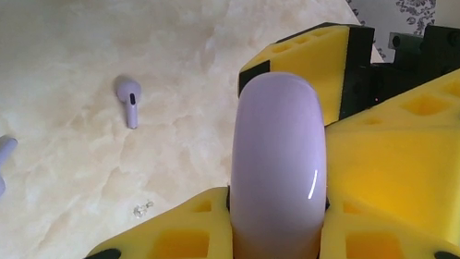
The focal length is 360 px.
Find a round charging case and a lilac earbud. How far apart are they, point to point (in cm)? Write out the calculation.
Round charging case: pixel (275, 178), depth ≈ 7.0 cm
Lilac earbud: pixel (127, 102), depth ≈ 24.2 cm
Offset in the image plane ≈ 9.8 cm
Depth offset = 24.2 - 7.0 = 17.2 cm
Total distance = sqrt(offset in the image plane^2 + depth offset^2) = sqrt(9.8^2 + 17.2^2) = 19.8 cm
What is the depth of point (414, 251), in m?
0.068
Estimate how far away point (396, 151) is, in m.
0.088
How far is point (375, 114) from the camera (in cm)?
9.7
